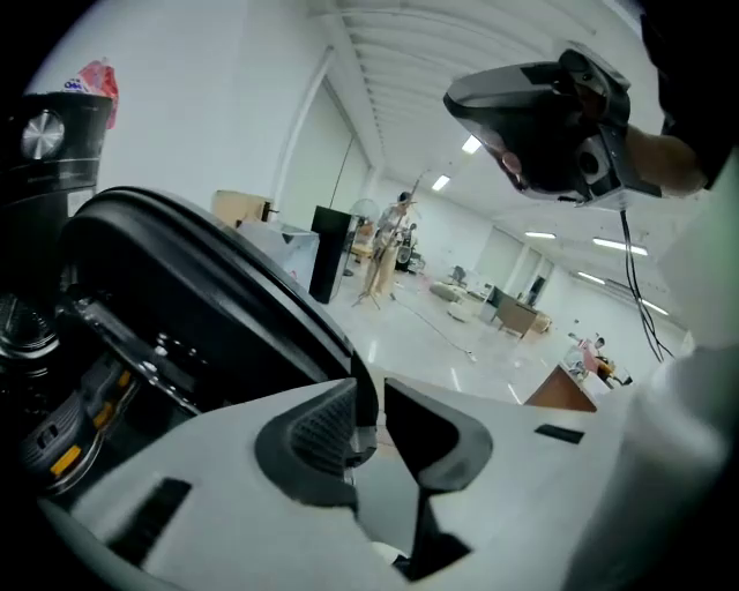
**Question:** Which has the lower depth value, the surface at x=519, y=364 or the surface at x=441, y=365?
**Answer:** The surface at x=441, y=365.

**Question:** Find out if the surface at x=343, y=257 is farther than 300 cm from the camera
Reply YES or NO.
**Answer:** NO.

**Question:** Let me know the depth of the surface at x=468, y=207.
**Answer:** 465 cm.

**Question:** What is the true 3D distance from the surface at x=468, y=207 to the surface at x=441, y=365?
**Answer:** 517 cm.

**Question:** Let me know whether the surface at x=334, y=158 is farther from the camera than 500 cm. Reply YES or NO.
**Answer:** NO.

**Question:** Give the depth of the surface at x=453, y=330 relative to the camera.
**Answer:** 242 cm.

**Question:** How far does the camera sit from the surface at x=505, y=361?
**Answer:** 204 cm.

